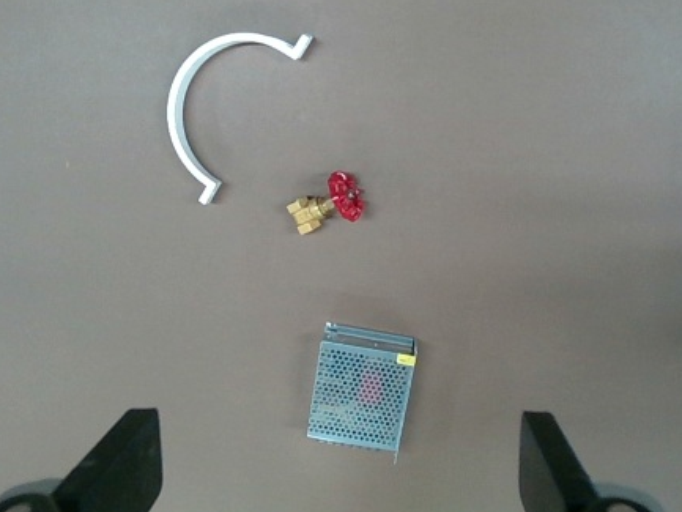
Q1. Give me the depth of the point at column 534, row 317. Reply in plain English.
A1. Measured from the camera, the point at column 534, row 317 is 646 mm away.

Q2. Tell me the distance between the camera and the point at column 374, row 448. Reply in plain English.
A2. The distance between the camera and the point at column 374, row 448 comes out to 660 mm.

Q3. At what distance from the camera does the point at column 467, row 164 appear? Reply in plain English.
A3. The range from the camera to the point at column 467, row 164 is 615 mm.

